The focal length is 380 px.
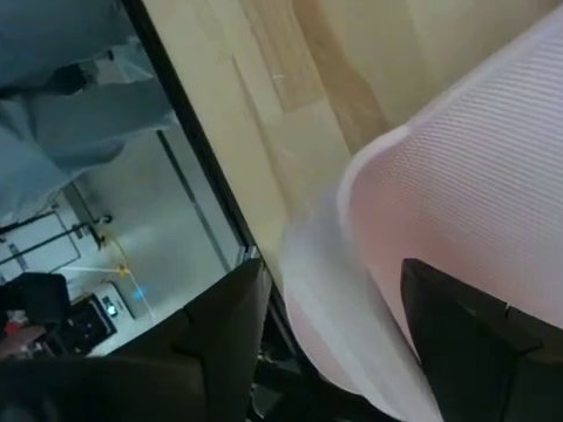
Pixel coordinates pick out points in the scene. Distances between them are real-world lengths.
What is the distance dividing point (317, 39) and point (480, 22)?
6.2cm

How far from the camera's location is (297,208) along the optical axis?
0.671 ft

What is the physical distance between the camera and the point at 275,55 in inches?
6.62

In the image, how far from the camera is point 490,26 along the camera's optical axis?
10.7 cm

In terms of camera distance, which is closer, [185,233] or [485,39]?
[485,39]

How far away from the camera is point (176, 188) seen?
81.97 inches

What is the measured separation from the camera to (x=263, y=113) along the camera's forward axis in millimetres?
190

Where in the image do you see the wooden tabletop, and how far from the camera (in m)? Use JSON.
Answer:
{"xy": [283, 70], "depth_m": 0.169}

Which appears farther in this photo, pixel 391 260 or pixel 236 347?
pixel 391 260

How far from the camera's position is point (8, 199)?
698 mm

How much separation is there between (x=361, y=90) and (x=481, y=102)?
55mm

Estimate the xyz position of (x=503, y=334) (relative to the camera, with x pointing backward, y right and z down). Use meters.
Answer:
(-0.063, 0.038, 0.021)

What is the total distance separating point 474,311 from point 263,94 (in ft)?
0.47

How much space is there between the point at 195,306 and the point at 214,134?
16.8 cm

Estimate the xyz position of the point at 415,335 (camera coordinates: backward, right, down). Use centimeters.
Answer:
(-9.3, 3.4, 3.1)

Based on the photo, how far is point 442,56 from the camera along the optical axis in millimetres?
120

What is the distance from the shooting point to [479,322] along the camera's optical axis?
0.07 metres
